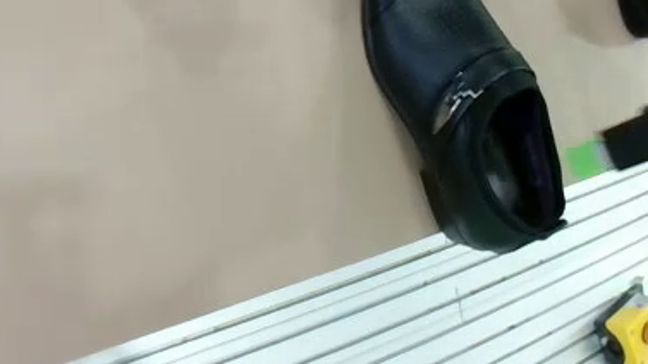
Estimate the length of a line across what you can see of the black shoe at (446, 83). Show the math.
Physical span ≈ 9.9 cm
Edge pixels: (394, 106), (517, 52)
Span in pixels = sqrt((517 - 394)^2 + (106 - 52)^2) = 134 px
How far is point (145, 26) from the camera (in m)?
0.392
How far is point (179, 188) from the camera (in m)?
0.408
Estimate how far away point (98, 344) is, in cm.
38.9
